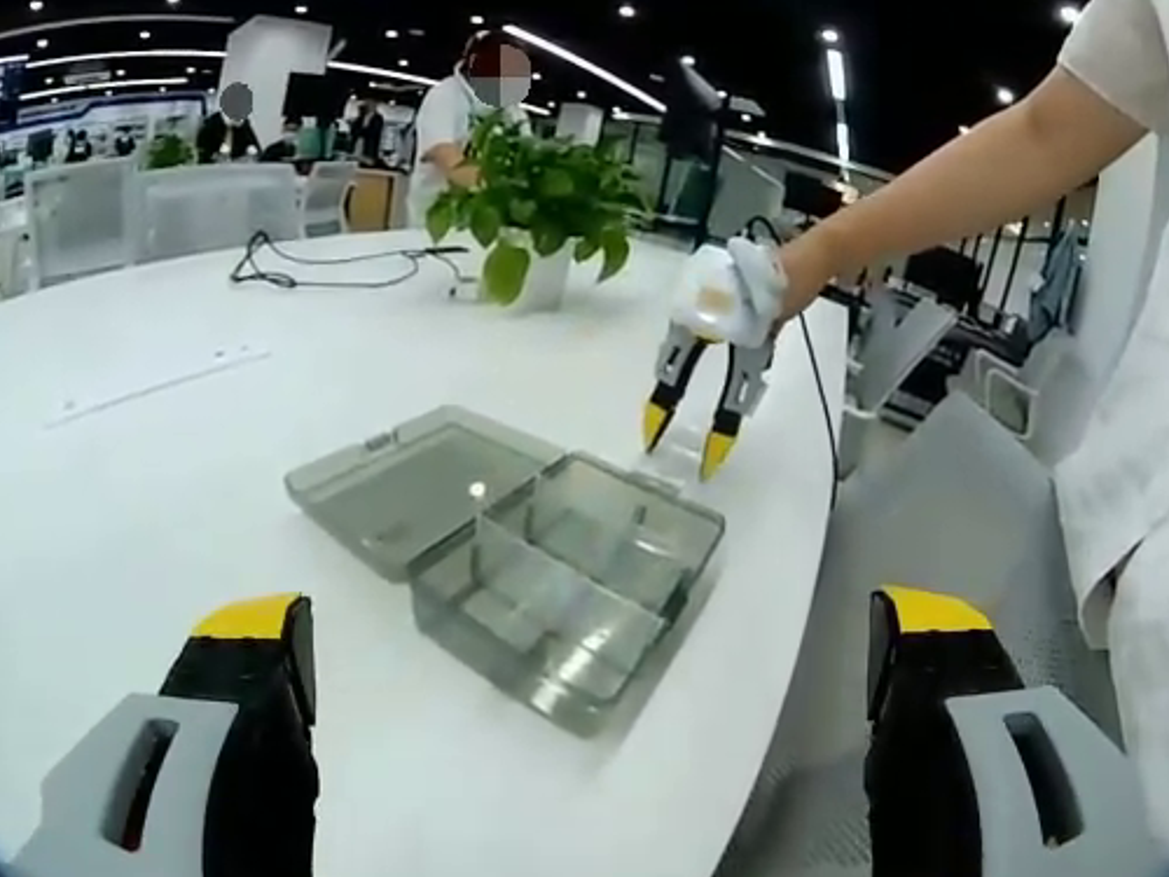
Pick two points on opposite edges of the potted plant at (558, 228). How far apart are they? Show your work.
Physical size: about 25.4 cm
Endpoints: (478, 184), (623, 265)
Size in pixels = sqrt((623 - 478)^2 + (265 - 184)^2) = 166 px
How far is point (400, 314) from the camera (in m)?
0.65
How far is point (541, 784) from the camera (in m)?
0.16
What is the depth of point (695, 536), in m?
0.29
